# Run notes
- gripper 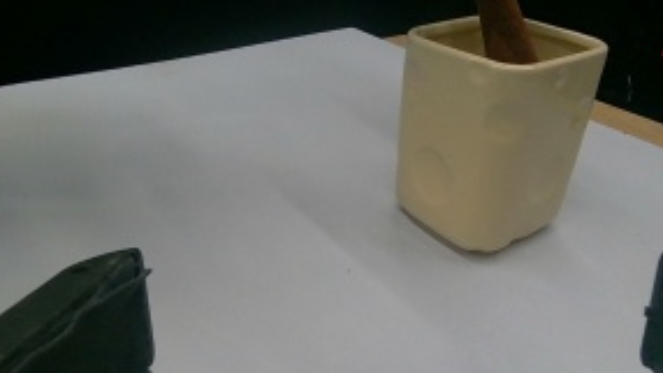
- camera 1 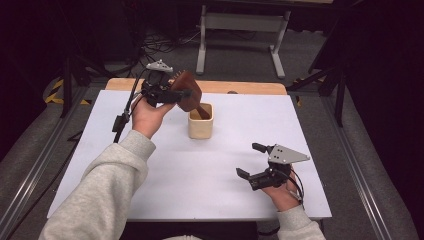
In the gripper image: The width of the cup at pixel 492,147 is 9.6 cm.
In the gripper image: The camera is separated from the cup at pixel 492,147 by 24.0 cm.
